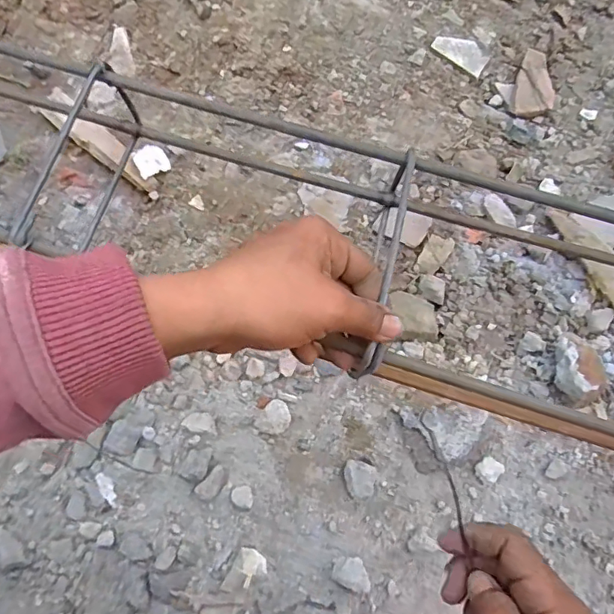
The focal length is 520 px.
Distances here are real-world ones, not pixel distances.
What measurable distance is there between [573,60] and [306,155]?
14.59 inches

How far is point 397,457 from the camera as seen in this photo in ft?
1.72

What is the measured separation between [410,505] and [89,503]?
317mm

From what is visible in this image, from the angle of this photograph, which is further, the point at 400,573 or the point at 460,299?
the point at 460,299

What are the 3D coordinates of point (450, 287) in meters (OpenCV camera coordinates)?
(0.161, -0.022, 0.583)

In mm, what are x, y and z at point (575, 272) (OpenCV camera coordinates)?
(303, -39, 588)

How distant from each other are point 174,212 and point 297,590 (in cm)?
42.2

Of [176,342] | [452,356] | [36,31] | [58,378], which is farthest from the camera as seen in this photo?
[36,31]

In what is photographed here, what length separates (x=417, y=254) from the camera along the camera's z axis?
59.1 centimetres

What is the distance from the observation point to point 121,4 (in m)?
0.71

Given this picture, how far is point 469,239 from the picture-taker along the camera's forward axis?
0.60m

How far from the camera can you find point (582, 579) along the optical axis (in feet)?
1.58

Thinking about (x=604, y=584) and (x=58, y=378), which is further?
(x=604, y=584)

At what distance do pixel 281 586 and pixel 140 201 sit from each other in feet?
1.45

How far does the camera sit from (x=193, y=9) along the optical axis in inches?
27.21

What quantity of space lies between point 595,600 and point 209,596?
1.152 ft

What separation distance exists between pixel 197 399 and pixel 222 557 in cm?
15.7

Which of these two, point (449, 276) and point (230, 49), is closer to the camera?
point (449, 276)

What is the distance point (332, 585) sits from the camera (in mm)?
484

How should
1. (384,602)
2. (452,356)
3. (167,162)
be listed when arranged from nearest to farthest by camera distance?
(384,602) → (452,356) → (167,162)

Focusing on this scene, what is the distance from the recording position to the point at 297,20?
27.04 inches

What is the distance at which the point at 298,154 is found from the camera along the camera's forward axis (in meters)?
0.64

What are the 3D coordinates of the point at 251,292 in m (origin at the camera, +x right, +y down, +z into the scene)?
(-0.025, -0.007, 0.240)
